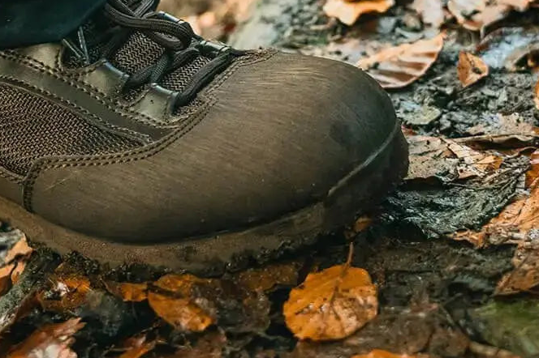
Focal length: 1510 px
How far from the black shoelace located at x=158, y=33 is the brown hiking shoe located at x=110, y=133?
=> 2.4 inches
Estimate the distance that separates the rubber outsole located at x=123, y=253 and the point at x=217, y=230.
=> 2.1 inches
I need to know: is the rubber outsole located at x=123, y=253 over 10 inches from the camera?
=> yes
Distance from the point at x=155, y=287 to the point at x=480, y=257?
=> 6.3 inches
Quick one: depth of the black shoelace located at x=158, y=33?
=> 31.0 inches
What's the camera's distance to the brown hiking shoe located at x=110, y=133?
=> 30.1 inches
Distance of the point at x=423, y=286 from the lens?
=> 28.0 inches
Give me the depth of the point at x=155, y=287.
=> 29.8 inches
